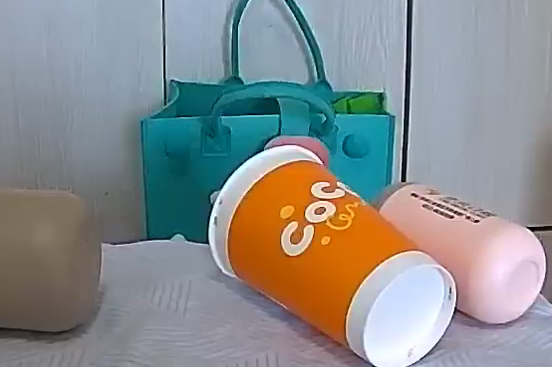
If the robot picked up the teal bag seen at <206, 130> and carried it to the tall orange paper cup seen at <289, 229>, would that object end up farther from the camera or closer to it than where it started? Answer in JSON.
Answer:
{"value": "closer"}
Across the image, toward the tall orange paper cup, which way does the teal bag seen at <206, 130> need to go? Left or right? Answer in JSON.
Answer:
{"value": "right"}
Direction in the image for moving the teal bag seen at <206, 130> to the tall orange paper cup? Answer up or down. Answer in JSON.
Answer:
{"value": "down"}
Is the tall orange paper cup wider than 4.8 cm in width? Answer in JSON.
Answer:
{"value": true}
